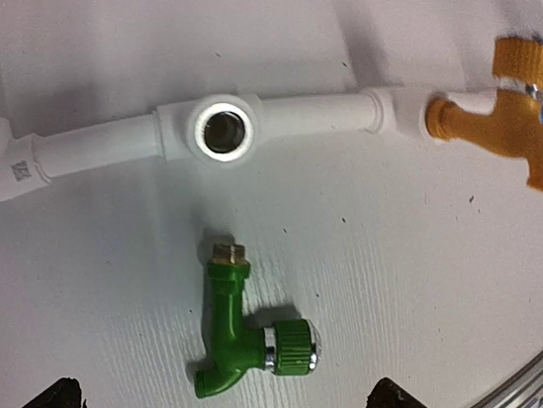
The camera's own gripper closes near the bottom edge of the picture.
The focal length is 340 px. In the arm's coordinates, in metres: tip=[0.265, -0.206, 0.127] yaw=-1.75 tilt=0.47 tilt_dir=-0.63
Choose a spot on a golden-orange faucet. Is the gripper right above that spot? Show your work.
Golden-orange faucet: at (511, 131)
Going straight down, the gripper lands at: (187, 302)
Gap right in the image ~ 0.154 m
Gap up in the image ~ 0.102 m
Image right, in the arm's axes = (cos(yaw), sin(yaw)) = (cos(-1.75), sin(-1.75)) = (-0.178, -0.984)
Image up, in the arm's axes = (-sin(yaw), cos(yaw)) = (0.984, -0.178)
Move = gap right * image right + gap up * image up = 0.154 * (-0.178, -0.984) + 0.102 * (0.984, -0.178) = (0.073, -0.170) m
Target = tip + move = (0.265, -0.206) + (0.073, -0.170) = (0.338, -0.376) m
Length of the move = sqrt(0.073**2 + (-0.170)**2) = 0.185 m
Lined up (within 0.02 m)? 0.185 >= 0.02, so no
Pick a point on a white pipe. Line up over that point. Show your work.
White pipe: at (331, 113)
Going straight down, the gripper lands at: (187, 302)
Gap right in the image ~ 0.092 m
Gap up in the image ~ 0.125 m
Image right, in the arm's axes = (cos(yaw), sin(yaw)) = (cos(-1.75), sin(-1.75)) = (-0.178, -0.984)
Image up, in the arm's axes = (-sin(yaw), cos(yaw)) = (0.984, -0.178)
Move = gap right * image right + gap up * image up = 0.092 * (-0.178, -0.984) + 0.125 * (0.984, -0.178) = (0.107, -0.113) m
Target = tip + move = (0.265, -0.206) + (0.107, -0.113) = (0.372, -0.319) m
Length of the move = sqrt(0.107**2 + (-0.113)**2) = 0.156 m
Lined up before the move (within 0.02 m)? 0.156 >= 0.02, so no
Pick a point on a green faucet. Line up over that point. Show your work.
Green faucet: at (286, 348)
Going straight down, the gripper lands at: (187, 302)
Gap right in the image ~ 0.056 m
Gap up in the image ~ -0.024 m
Image right, in the arm's axes = (cos(yaw), sin(yaw)) = (cos(-1.75), sin(-1.75)) = (-0.178, -0.984)
Image up, in the arm's axes = (-sin(yaw), cos(yaw)) = (0.984, -0.178)
Move = gap right * image right + gap up * image up = 0.056 * (-0.178, -0.984) + (-0.024) * (0.984, -0.178) = (-0.034, -0.051) m
Target = tip + move = (0.265, -0.206) + (-0.034, -0.051) = (0.231, -0.257) m
Length of the move = sqrt((-0.034)**2 + (-0.051)**2) = 0.061 m
Lined up before the move (within 0.02 m)? 0.061 >= 0.02, so no
